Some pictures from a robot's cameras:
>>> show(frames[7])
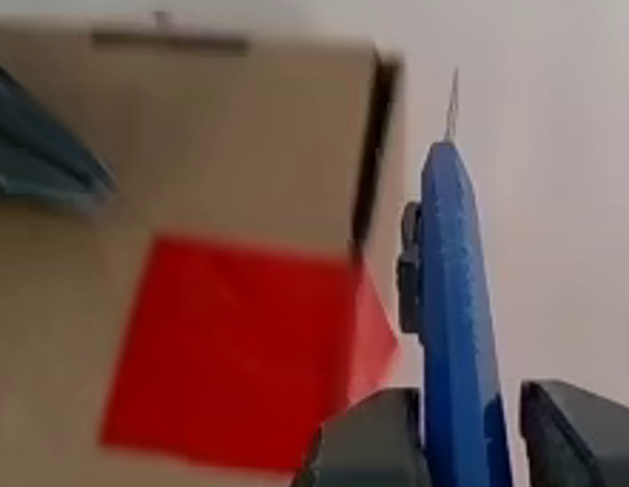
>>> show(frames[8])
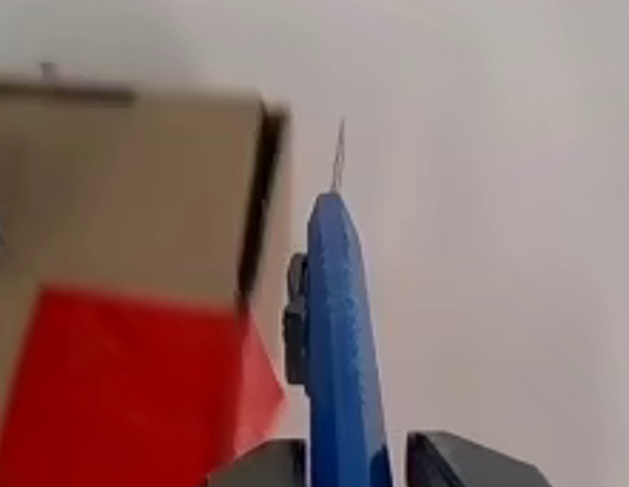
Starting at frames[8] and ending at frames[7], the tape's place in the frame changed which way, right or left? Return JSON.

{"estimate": "right"}

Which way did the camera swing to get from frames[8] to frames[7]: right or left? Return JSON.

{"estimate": "left"}

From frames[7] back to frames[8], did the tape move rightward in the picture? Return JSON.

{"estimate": "no"}

